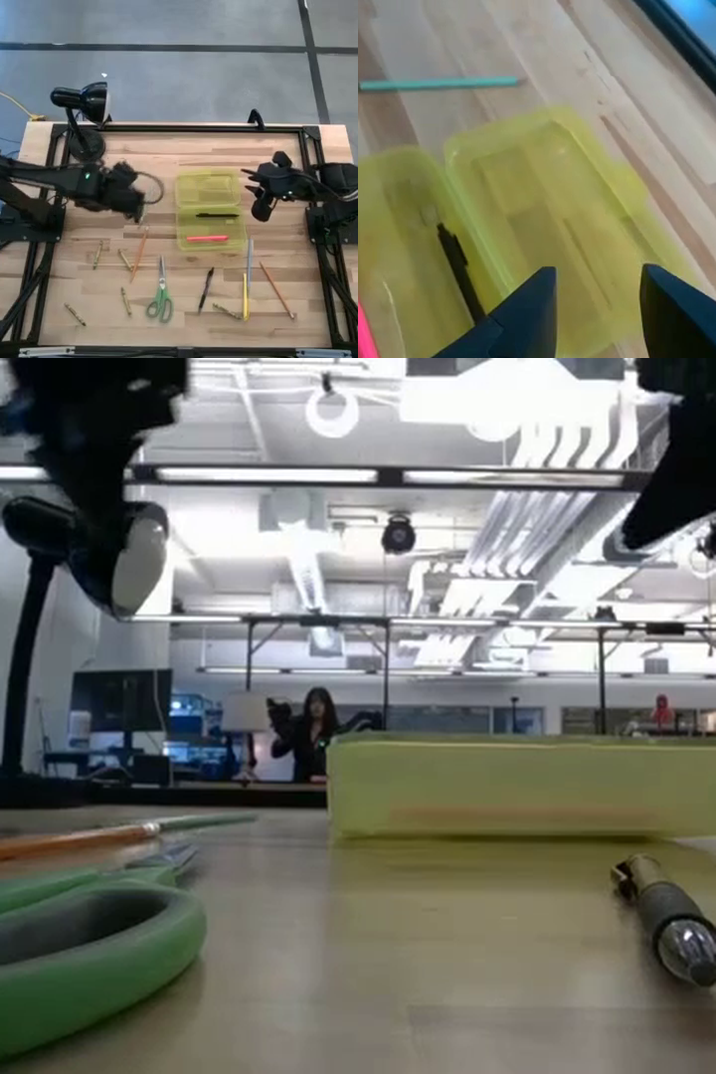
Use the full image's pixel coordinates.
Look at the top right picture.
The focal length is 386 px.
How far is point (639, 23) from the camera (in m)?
0.47
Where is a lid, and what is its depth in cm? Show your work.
Location: (553, 208)
Endpoints: (502, 121), (630, 335)
Size in pixels = √((630 − 502)² + (335 − 121)²) = 249 px
Real size ≈ 23.3 cm
Distance from the camera = focal length × real size / size in pixels = 386 × 23.3 / 249 = 36.1 cm
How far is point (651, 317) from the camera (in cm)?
9.1
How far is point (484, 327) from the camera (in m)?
0.07
